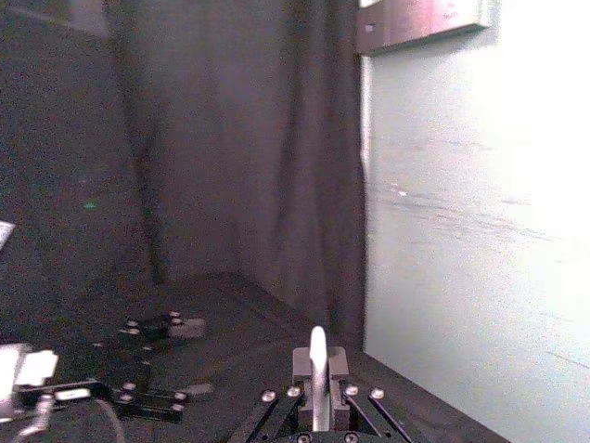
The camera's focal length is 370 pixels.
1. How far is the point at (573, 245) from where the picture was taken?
0.555 m.
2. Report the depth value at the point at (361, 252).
0.857 m.
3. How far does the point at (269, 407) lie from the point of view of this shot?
0.120 m.
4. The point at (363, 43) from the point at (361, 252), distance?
0.455 m.
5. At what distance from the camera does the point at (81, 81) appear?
0.628 m.
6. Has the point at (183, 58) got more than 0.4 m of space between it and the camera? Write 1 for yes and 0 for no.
1
